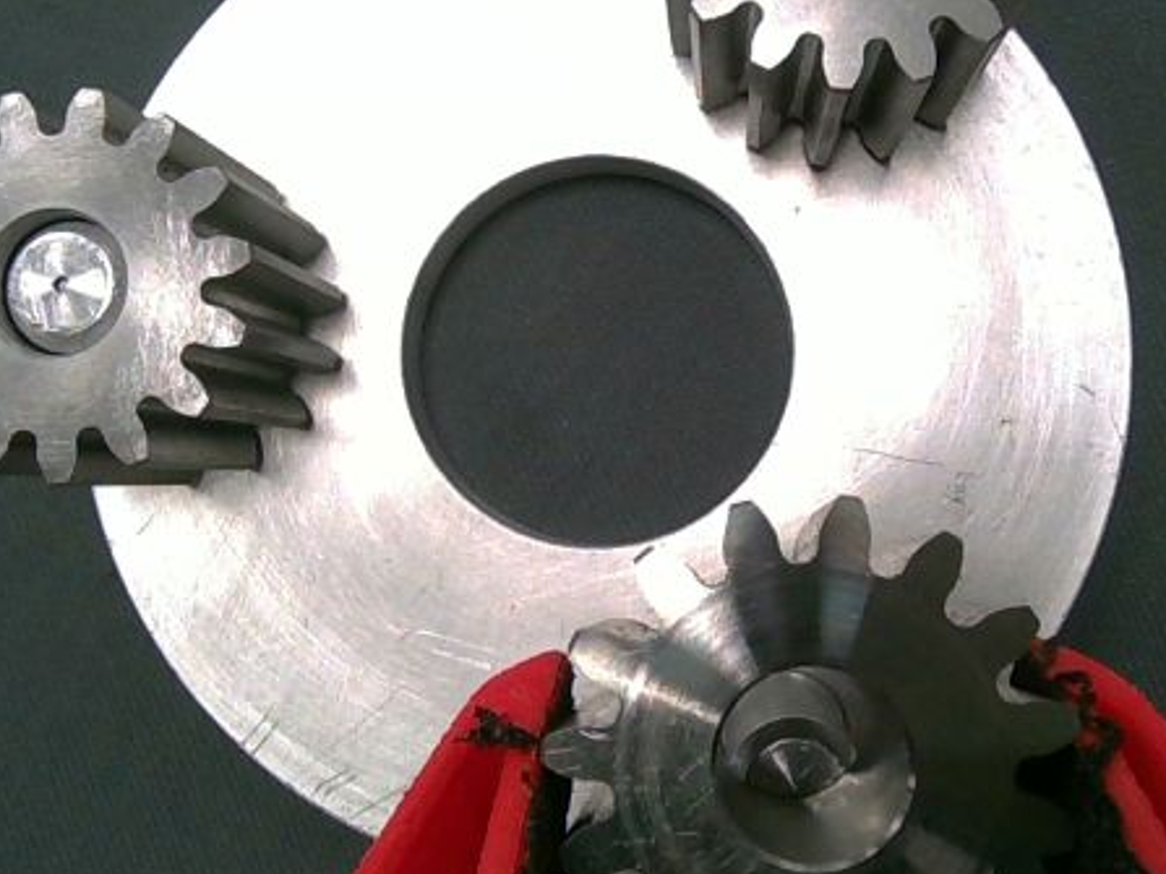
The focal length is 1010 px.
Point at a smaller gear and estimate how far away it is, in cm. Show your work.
Pixel: (103, 280)
Opposite edges: (103, 92), (103, 481)
Apparent size = 481 - 92 = 389 px
Actual size ~ 4.3 cm
Distance = focal length * actual size / apparent size = 1010 * 4.3 / 389 = 11.2 cm
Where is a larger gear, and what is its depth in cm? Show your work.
Pixel: (809, 744)
Opposite edges: (607, 793), (1076, 715)
Apparent size = sqrt((1076 - 607)**2 + (793 - 715)**2) = 475 px
Actual size ~ 3.8 cm
Distance = focal length * actual size / apparent size = 1010 * 3.8 / 475 = 8.1 cm
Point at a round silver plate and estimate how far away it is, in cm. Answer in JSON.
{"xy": [455, 40], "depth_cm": 13.6}
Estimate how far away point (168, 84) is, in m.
0.136
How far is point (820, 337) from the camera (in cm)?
13.3
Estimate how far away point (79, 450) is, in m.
0.107
